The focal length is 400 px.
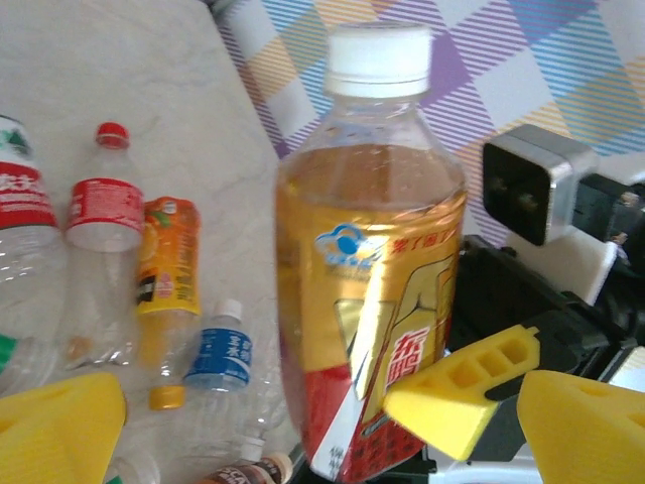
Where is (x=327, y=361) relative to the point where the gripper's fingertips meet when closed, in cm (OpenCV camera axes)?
(0.3, 0.6, 4.4)

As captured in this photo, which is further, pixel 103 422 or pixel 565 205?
pixel 565 205

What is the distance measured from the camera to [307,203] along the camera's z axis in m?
0.115

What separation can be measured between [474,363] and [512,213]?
73 millimetres

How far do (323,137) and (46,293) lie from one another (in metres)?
0.312

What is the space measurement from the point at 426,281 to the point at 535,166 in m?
0.075

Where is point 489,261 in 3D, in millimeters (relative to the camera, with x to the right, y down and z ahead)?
(91, 10, 208)

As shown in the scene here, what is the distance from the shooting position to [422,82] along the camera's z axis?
12.2 cm

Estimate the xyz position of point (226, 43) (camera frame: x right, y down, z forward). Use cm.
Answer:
(-18.1, -39.9, 78.7)

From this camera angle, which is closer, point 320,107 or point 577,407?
point 577,407

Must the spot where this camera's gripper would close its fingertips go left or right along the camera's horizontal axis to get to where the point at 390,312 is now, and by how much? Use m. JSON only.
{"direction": "right", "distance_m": 0.023}

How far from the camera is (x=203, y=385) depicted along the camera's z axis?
0.382 m

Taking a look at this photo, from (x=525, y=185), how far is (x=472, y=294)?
74mm

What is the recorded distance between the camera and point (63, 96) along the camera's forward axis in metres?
0.416

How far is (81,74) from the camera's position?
444 mm

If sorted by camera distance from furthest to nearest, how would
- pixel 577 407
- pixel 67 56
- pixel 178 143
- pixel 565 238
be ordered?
pixel 178 143
pixel 67 56
pixel 565 238
pixel 577 407

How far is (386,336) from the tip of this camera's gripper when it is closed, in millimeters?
44

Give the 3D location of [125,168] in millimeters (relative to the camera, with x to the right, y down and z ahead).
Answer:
(-214, -83, 439)

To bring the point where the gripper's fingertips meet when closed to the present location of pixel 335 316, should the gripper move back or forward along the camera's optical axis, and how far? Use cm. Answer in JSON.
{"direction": "forward", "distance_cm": 3.3}

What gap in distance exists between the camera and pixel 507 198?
0.180 meters

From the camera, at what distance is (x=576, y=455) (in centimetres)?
7.4

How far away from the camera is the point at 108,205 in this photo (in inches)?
13.53

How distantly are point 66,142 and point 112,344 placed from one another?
0.217 m

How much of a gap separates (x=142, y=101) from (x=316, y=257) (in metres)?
0.484

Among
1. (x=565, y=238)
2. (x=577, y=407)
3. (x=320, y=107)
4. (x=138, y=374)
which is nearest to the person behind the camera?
(x=577, y=407)

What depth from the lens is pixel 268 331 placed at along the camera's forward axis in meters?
0.533

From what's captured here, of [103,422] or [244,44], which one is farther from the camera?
[244,44]
